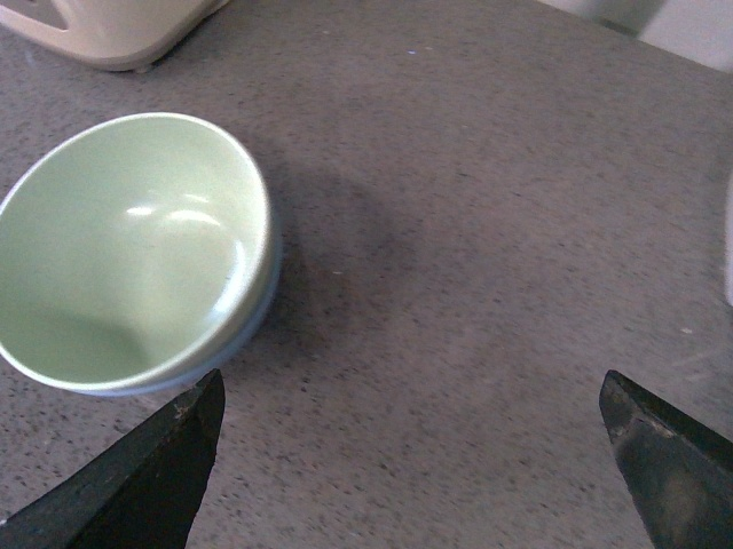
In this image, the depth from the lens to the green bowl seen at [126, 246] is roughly 10 in.
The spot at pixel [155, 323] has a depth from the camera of 10 in.
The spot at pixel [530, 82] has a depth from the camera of 14 in.
